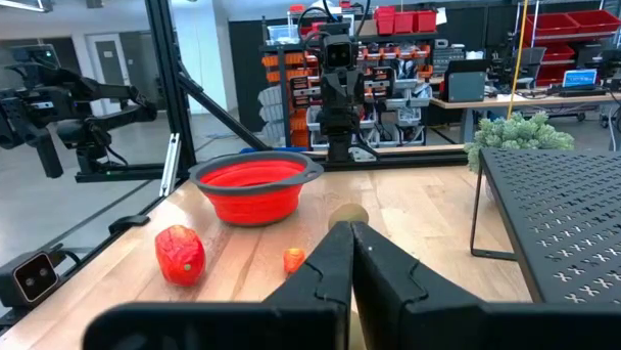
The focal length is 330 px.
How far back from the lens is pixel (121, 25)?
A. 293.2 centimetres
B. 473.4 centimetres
B. 473.4 centimetres
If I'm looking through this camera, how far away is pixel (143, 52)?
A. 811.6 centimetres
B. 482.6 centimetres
B. 482.6 centimetres
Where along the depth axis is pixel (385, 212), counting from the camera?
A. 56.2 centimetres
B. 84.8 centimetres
A. 56.2 centimetres
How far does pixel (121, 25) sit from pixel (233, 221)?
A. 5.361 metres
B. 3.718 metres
A. 5.361 metres
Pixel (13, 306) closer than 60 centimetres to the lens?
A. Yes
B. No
A. Yes
